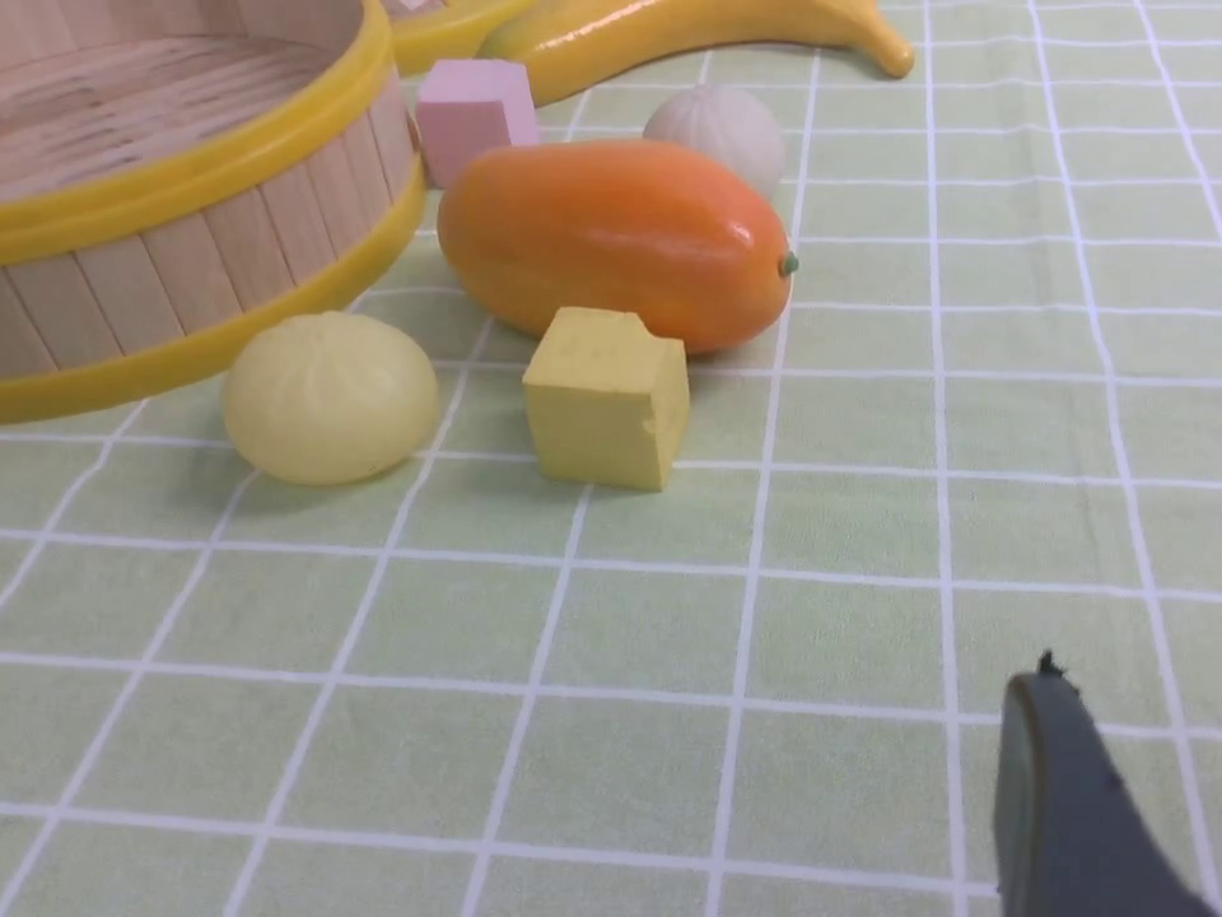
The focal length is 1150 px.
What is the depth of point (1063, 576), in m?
0.278
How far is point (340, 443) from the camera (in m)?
0.308
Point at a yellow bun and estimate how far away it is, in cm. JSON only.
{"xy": [329, 396], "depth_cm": 30.6}
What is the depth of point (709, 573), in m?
0.289
